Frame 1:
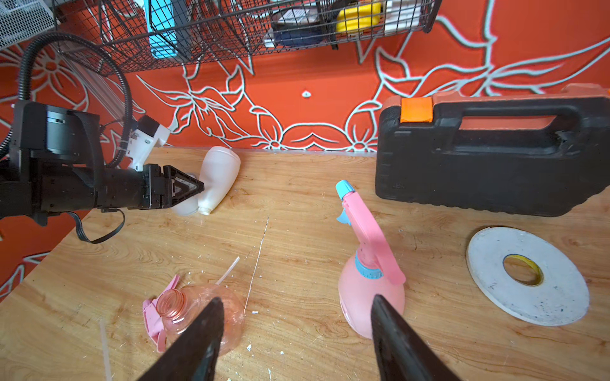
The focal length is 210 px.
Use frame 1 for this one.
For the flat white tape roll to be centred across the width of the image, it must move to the left.
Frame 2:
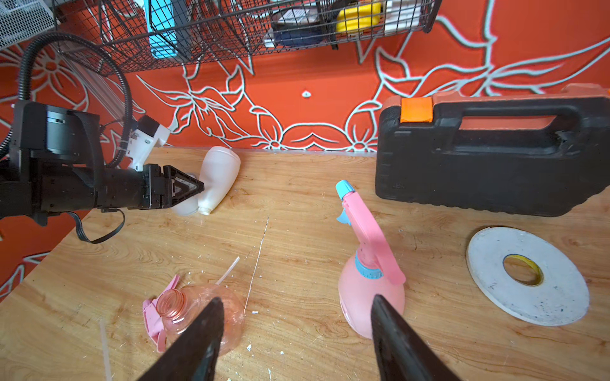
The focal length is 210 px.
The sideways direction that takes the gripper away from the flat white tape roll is left.
